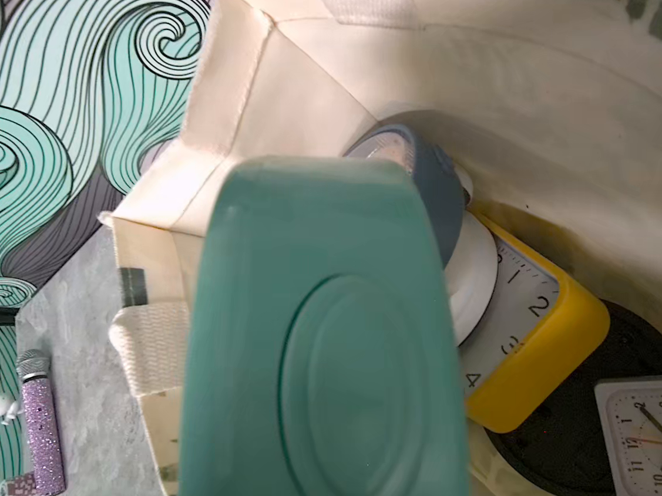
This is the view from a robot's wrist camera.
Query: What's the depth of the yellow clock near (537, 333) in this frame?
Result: Estimated at 212mm.
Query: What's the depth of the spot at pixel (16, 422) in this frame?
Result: Estimated at 752mm.
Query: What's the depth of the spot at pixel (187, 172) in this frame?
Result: Estimated at 187mm.
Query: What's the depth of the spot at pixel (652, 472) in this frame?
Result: Estimated at 197mm.
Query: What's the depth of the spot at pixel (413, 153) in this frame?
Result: Estimated at 204mm.
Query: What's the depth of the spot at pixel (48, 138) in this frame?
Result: Estimated at 549mm.
